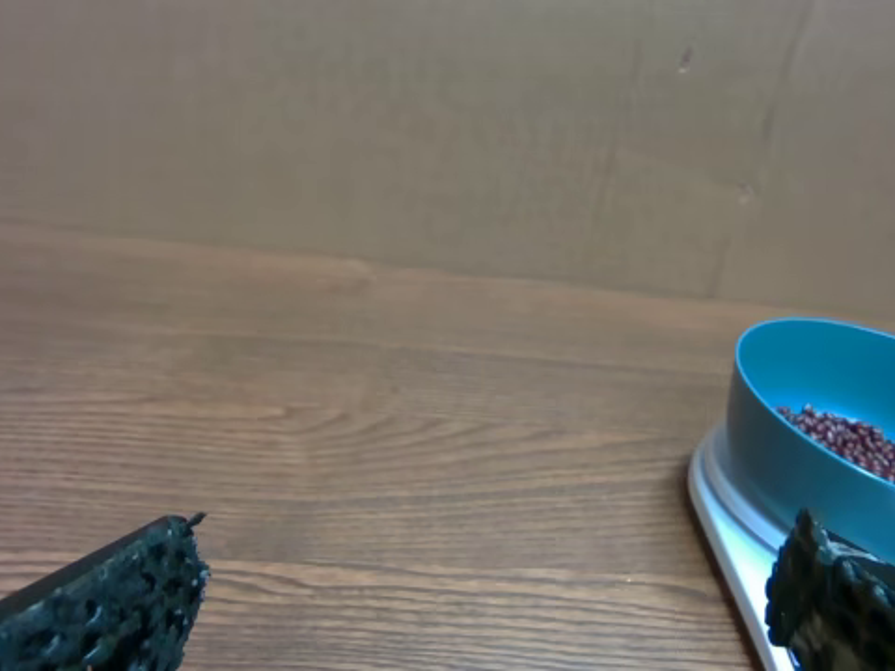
By how much should the gripper move forward to bring its tips level with the white scale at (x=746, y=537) in inches?
around 6.5 inches

how far is the bright-blue bowl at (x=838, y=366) away from the gripper tips
Answer in inches.
around 14.4 inches

Operator question: is the white scale on the right of the gripper?
yep

